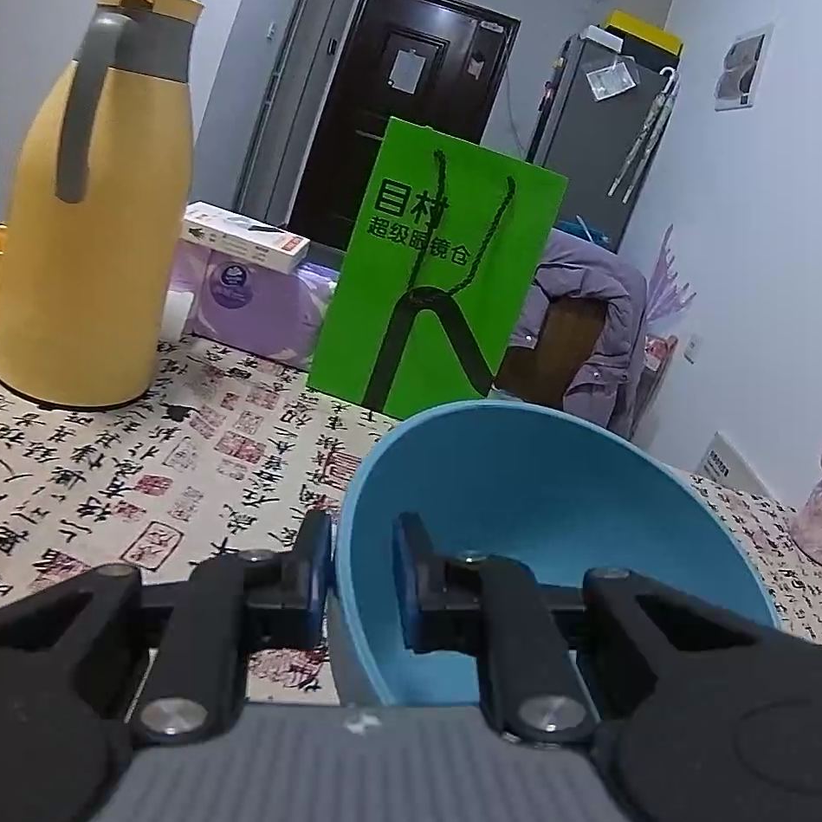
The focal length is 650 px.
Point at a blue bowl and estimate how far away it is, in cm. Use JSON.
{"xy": [533, 485], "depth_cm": 22.0}
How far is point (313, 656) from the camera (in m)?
0.326
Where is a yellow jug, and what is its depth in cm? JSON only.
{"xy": [100, 188], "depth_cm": 40.8}
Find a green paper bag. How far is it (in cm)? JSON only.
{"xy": [437, 274], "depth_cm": 60.5}
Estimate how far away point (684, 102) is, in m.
2.640
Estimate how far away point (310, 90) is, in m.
4.401
